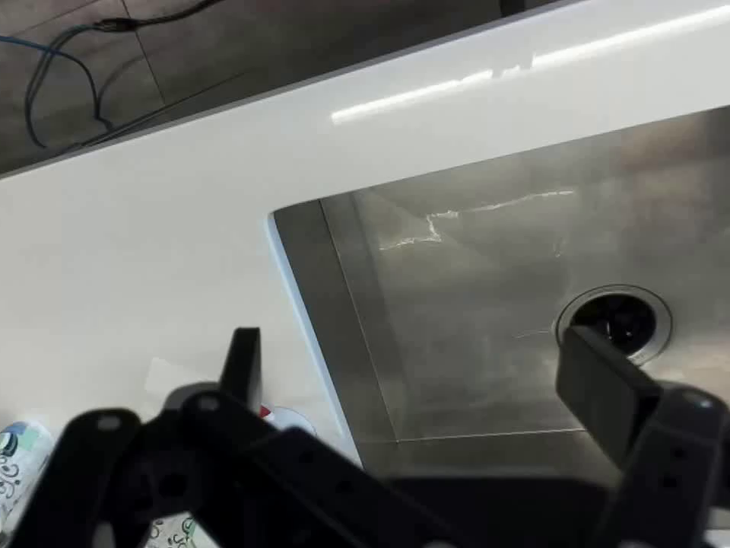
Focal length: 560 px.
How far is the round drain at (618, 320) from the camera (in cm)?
59.7
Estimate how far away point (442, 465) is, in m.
0.760
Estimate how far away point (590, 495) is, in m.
0.092
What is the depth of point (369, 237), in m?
0.641
